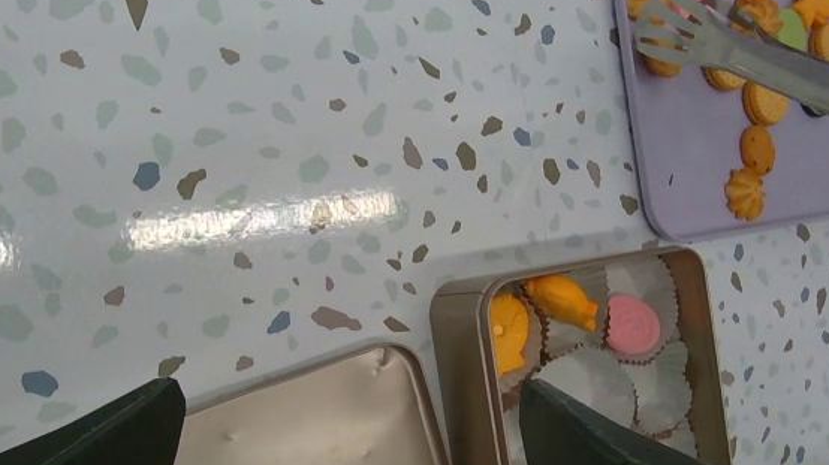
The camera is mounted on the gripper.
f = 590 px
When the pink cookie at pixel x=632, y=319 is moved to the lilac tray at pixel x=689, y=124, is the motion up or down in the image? up
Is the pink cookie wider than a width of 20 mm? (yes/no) yes
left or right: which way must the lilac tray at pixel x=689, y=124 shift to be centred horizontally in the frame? left
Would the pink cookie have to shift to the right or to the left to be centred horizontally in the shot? left
